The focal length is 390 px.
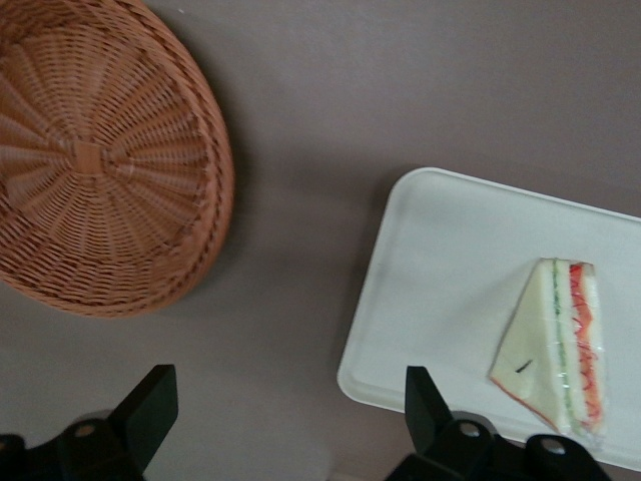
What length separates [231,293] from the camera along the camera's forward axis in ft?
1.346

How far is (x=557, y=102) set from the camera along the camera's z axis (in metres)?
0.316

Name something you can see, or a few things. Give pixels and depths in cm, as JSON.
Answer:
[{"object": "basket", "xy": [96, 165], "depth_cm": 36.2}]

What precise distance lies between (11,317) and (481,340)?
1.746ft

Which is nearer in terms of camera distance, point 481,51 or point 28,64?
point 481,51

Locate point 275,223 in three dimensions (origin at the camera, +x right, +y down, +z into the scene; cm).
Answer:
(-4.6, -2.1, 37.8)

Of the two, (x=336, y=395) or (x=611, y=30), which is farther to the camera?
(x=336, y=395)

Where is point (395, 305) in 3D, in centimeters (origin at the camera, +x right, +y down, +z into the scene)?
(7.3, 6.0, 39.6)

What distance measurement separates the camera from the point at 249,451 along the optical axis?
49.1cm

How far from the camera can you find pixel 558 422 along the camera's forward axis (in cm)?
31.2

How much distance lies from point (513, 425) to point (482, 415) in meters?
0.037

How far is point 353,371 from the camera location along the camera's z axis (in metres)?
0.430

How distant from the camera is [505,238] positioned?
36.0 centimetres

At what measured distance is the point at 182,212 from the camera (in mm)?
368

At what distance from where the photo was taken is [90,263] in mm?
396

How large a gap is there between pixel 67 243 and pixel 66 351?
0.154 meters

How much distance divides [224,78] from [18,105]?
192mm

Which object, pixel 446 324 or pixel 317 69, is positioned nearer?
pixel 317 69
